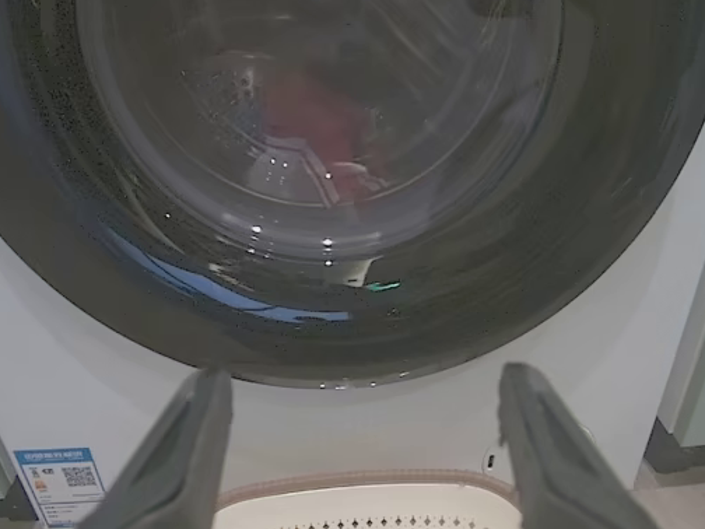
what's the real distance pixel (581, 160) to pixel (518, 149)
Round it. Approx. 0.04 metres
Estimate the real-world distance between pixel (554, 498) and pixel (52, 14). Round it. Approx. 0.43 metres
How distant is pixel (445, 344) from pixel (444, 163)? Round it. Approx. 0.14 metres
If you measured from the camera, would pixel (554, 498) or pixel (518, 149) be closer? Pixel (554, 498)
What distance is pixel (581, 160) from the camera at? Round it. Approx. 0.46 metres
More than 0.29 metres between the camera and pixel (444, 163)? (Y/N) Y
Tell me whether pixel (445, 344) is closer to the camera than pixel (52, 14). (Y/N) N
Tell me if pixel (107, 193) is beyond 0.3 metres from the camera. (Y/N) Y
